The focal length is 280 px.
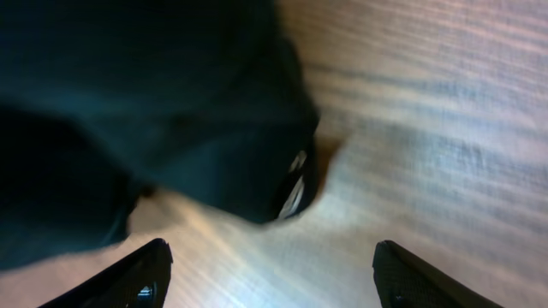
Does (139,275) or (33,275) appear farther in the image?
(33,275)

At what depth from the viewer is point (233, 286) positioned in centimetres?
15.7

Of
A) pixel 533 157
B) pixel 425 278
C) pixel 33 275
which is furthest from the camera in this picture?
pixel 33 275

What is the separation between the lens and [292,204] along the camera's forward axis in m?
0.14

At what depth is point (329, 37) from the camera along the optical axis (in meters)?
0.15

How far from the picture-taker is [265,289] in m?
0.15

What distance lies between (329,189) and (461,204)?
5.8cm

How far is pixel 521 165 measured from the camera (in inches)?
4.50

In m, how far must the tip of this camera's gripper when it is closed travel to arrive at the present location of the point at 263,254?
0.06

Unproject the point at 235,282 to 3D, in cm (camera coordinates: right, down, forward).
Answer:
(-2.0, 7.4, 15.6)

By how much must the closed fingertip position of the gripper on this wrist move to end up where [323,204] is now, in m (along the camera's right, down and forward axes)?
(0.027, -0.009, 0.047)

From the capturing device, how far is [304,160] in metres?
0.14

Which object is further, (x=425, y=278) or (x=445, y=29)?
(x=445, y=29)

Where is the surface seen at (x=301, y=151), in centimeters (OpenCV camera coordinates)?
(1.5, 0.0, 13.8)

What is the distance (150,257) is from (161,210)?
105mm

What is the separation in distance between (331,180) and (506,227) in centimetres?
7.4

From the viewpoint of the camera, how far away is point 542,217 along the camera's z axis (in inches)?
4.37

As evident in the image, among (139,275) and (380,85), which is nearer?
(139,275)

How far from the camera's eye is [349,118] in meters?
0.14

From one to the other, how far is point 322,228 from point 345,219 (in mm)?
13

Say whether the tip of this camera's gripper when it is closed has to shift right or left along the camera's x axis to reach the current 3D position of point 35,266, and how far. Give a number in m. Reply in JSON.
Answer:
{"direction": "left", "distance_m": 0.187}

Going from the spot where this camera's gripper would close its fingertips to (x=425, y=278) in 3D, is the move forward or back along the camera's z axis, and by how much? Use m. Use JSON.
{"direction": "back", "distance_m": 0.030}

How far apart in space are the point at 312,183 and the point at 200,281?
3.57 inches

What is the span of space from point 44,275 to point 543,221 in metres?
0.31

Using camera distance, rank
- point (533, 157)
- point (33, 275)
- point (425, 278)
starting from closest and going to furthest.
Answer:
point (425, 278), point (533, 157), point (33, 275)

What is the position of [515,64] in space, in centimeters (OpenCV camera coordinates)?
(10.4, -3.8, 11.7)

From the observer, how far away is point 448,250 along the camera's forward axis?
122 millimetres
